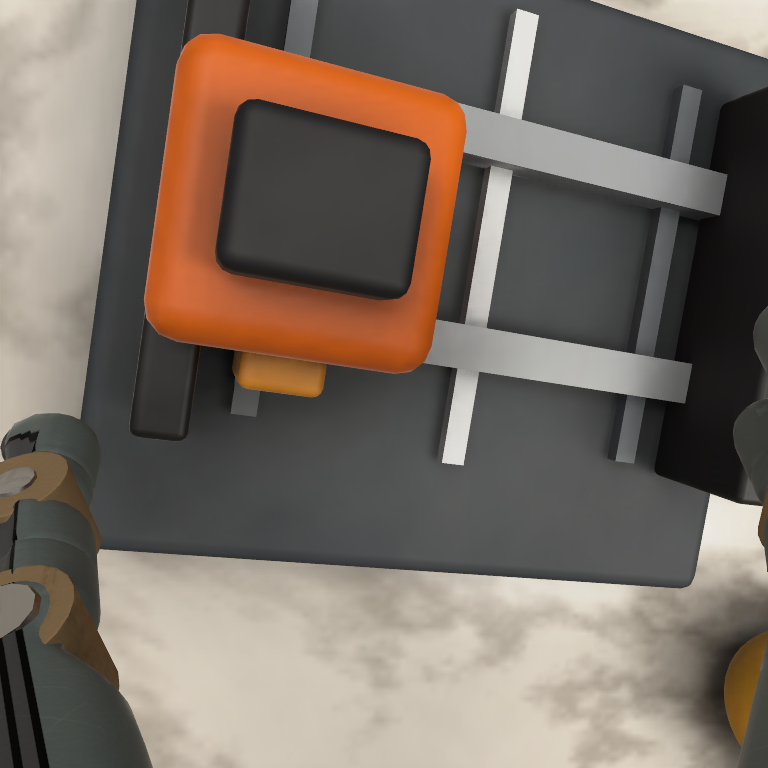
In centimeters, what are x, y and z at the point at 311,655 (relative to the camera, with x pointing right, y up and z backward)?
(-2.1, -8.0, -19.9)

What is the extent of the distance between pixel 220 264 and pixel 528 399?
108 millimetres

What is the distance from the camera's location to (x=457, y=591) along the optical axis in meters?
0.209

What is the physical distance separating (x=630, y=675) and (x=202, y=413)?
16.9 centimetres

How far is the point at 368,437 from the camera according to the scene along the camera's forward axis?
0.574ft

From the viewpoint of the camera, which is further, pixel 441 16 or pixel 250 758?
pixel 250 758

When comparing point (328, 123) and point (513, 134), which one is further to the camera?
point (513, 134)

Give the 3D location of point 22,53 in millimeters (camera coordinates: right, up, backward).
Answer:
(-88, 80, -165)

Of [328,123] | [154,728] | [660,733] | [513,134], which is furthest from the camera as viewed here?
[660,733]

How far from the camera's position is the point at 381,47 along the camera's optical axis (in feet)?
0.545

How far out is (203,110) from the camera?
105 millimetres

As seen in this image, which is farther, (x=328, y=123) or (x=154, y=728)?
(x=154, y=728)

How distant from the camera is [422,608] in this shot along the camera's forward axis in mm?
206

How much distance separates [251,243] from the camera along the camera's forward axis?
0.318 feet

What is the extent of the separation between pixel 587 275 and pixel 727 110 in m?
0.060

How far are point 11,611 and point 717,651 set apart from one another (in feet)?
0.770

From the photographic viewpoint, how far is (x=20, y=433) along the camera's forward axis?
11.4cm

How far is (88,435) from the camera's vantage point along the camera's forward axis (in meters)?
0.118

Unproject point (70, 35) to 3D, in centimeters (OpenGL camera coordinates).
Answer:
(-7.7, 8.6, -16.7)

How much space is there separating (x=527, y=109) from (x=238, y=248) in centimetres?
11.2

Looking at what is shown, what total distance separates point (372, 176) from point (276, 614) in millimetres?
138

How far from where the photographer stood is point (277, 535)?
6.74 inches

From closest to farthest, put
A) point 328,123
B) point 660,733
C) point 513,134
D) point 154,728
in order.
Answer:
point 328,123, point 513,134, point 154,728, point 660,733
